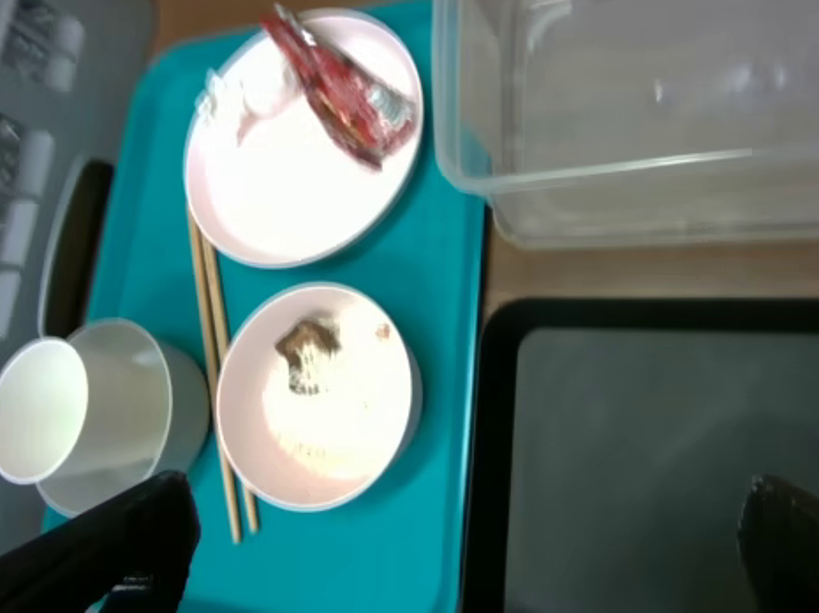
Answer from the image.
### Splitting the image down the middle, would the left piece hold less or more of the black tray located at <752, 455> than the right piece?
less

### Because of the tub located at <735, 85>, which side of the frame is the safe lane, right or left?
left

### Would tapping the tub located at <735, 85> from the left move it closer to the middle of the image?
no

